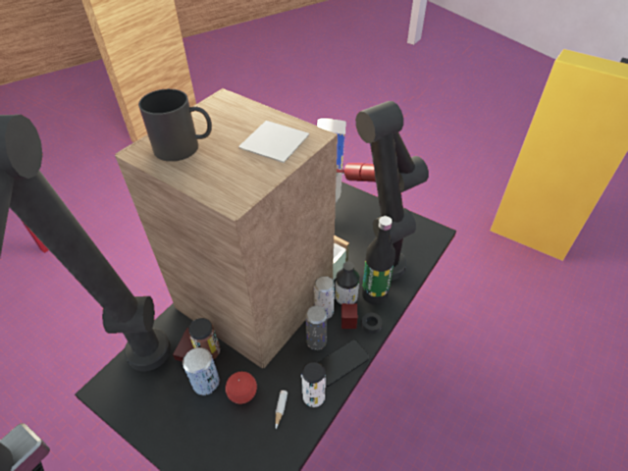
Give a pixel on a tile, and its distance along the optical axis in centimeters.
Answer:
(274,141), 95.8 centimeters

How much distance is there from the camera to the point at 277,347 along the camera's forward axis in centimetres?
121.2

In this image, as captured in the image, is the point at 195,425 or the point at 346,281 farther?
the point at 346,281

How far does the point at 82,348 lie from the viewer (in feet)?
6.65

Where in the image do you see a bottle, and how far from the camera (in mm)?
[346,285], 1244 mm

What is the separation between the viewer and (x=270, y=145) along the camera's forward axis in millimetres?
949

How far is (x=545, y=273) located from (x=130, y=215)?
7.249ft

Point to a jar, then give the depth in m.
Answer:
[204,336], 1.127 m

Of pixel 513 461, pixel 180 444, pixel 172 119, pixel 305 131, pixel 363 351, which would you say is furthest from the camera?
pixel 513 461

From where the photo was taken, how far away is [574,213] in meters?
2.14

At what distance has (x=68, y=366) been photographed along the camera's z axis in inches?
77.59

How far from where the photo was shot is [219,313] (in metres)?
1.14

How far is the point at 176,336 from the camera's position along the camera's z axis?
49.76 inches

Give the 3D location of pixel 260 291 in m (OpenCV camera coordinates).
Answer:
(-0.115, 0.121, 0.996)

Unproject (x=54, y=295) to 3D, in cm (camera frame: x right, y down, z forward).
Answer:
(-124.2, 28.9, 222.5)

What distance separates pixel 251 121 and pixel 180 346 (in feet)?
2.00

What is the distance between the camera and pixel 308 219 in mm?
1040

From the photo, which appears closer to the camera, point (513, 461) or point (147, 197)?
point (147, 197)

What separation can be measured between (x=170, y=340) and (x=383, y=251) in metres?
0.62

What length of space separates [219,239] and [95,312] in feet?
5.11
